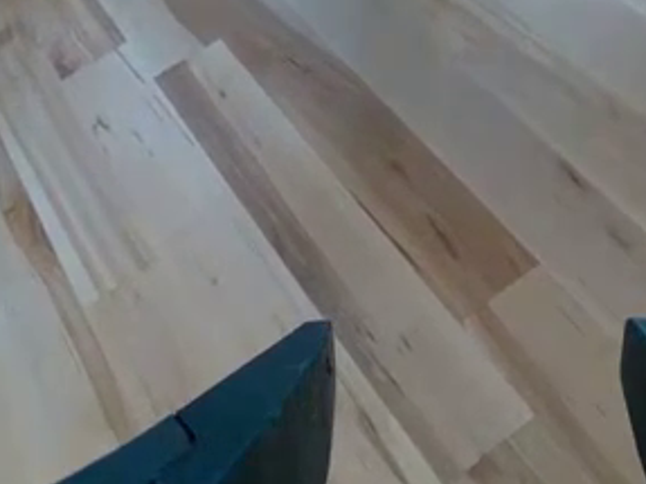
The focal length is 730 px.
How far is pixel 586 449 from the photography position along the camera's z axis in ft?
0.862

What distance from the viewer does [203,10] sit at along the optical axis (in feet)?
1.467

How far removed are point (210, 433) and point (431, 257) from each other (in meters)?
0.257

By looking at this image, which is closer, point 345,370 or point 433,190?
point 345,370

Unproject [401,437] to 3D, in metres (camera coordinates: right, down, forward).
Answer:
(0.031, 0.076, 0.285)

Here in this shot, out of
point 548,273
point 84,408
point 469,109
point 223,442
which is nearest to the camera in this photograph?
point 223,442

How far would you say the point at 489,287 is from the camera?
12.06 inches

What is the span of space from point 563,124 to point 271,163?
0.146m

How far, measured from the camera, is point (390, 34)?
0.397 meters

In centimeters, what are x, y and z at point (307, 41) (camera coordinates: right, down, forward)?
(-0.8, -11.2, 41.1)

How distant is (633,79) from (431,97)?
3.97 inches

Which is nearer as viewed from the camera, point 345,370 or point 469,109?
point 345,370

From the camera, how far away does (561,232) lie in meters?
0.310

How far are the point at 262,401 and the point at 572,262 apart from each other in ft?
0.819

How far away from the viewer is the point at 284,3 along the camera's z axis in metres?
0.432

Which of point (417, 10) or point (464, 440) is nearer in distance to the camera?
point (464, 440)

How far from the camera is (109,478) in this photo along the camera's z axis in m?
0.064

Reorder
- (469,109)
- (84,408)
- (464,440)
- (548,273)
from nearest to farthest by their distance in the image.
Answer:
(464,440), (548,273), (84,408), (469,109)

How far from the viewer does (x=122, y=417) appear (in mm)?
323

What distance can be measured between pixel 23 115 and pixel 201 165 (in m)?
0.125

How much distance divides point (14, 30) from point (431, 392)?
1.178 feet

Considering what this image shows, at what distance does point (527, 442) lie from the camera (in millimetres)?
270

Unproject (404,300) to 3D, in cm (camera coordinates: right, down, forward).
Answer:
(3.6, 2.5, 31.4)
